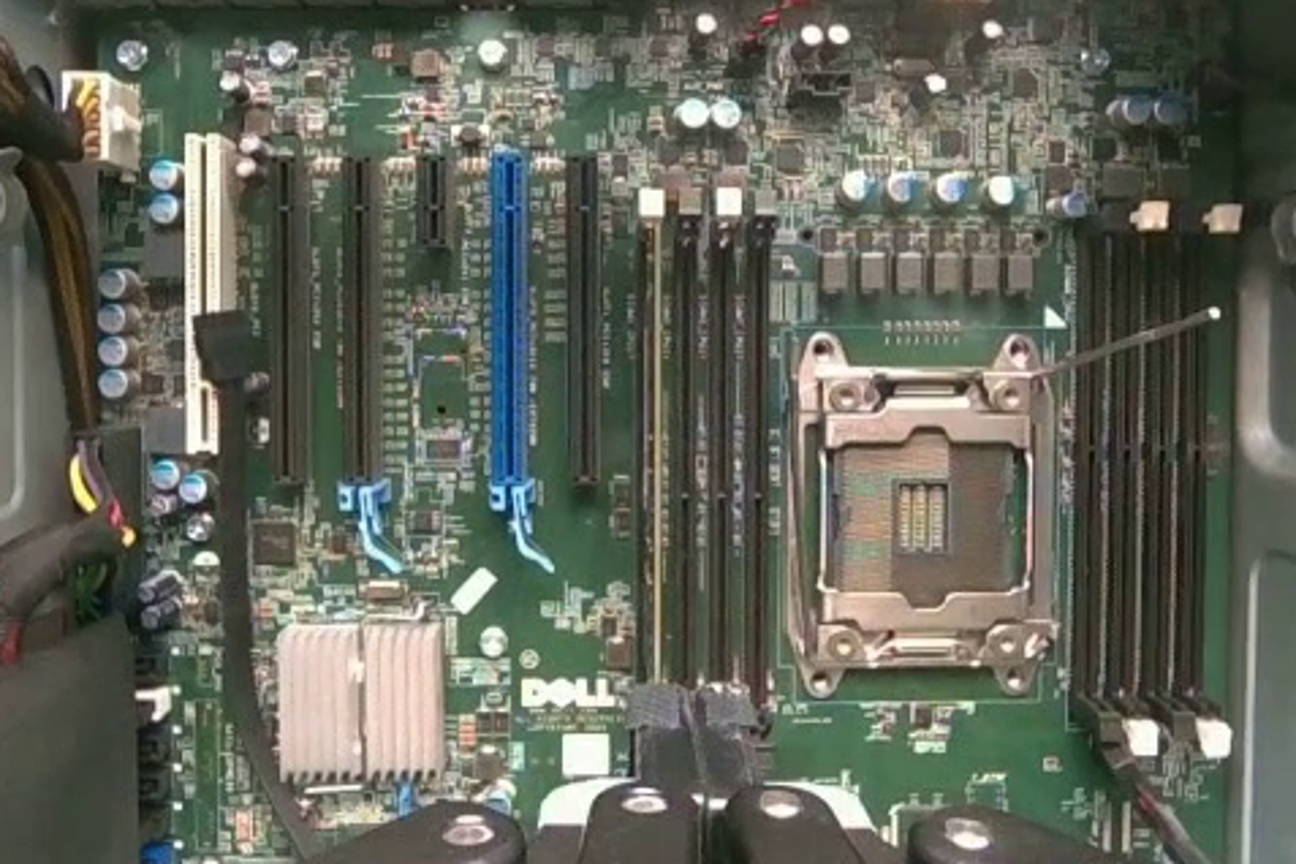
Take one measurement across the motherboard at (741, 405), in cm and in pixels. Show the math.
True span ~ 31.2 cm
Endpoints: (141, 429), (1232, 387)
Span in the image = sqrt((1232 - 141)**2 + (429 - 387)**2) = 1092 px
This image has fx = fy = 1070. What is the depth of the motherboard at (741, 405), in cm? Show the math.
Distance from the camera = focal length * true span / span in the image = 1070 * 31.2 / 1092 = 30.6 cm
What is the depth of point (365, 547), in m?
0.288
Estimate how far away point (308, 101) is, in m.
0.301
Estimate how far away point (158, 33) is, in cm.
29.9
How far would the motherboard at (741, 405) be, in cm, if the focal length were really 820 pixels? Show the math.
Distance from the camera = focal length * true span / span in the image = 820 * 31.2 / 1092 = 23.4 cm
